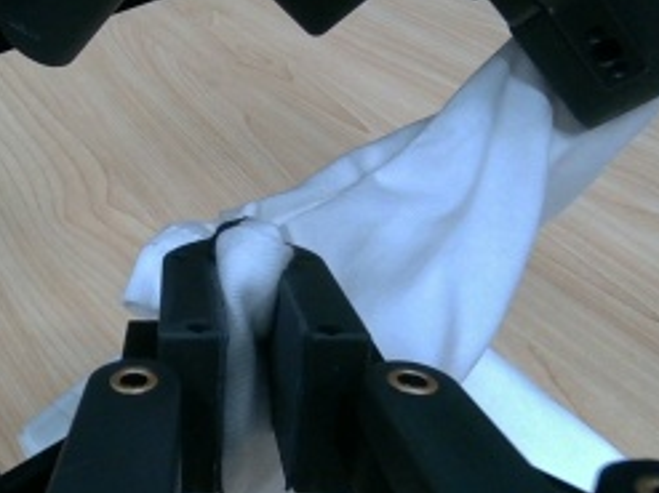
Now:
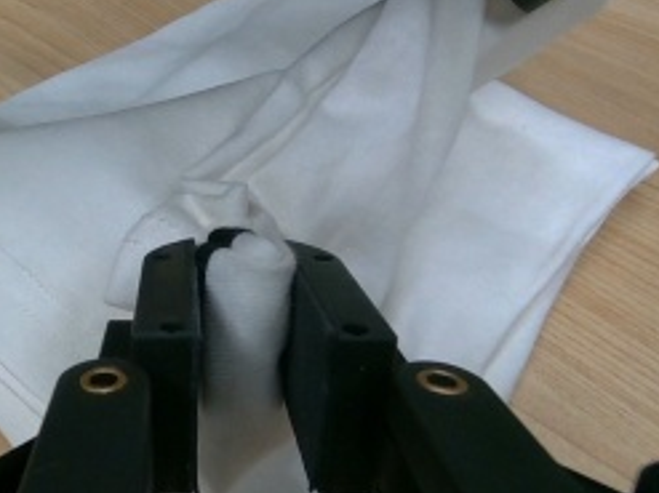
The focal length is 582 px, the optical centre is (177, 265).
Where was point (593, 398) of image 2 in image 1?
out of view
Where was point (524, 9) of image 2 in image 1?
moved
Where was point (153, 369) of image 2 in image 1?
on the gripper
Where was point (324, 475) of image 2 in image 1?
on the gripper
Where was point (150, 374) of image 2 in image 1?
on the gripper
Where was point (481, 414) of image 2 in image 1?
on the gripper
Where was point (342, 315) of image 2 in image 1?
on the gripper
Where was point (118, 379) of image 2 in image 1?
on the gripper
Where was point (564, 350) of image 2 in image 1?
out of view
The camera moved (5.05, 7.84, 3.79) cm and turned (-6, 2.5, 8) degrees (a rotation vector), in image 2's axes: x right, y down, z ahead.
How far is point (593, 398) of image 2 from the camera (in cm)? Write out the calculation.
In image 1: out of view, so can't triangulate
Depth ≈ 13.6 cm
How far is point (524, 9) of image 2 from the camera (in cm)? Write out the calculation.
In image 1: it moved, so can't triangulate
Depth ≈ 11.5 cm
